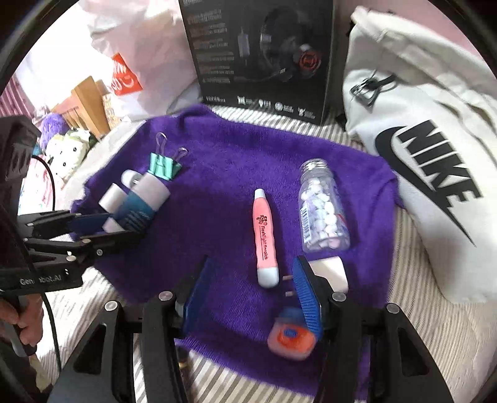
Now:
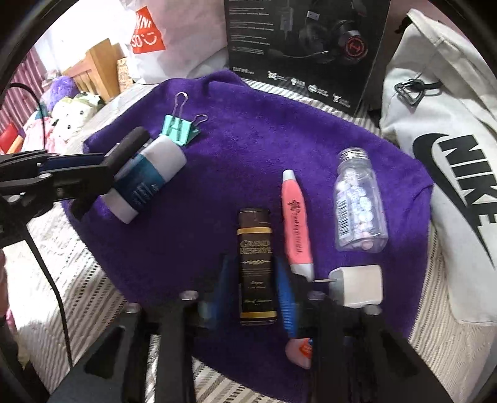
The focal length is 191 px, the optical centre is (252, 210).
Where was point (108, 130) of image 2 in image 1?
[104, 172]
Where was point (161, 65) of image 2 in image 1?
[142, 105]
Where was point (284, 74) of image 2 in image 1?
[252, 96]
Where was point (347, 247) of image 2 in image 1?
[315, 248]
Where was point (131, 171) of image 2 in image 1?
[126, 206]
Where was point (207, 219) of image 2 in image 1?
[193, 240]
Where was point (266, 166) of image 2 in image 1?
[239, 188]
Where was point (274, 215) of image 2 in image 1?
[248, 230]
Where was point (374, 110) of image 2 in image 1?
[341, 114]
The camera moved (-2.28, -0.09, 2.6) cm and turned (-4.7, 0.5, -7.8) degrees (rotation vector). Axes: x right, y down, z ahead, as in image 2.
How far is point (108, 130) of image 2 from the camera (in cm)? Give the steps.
Match in image 1: (104, 172)
Lens distortion: too large to triangulate
Depth ≈ 16.0 cm
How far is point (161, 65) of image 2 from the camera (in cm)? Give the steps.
Match in image 1: (142, 105)
Lens distortion: too large to triangulate
Depth ≈ 21.4 cm
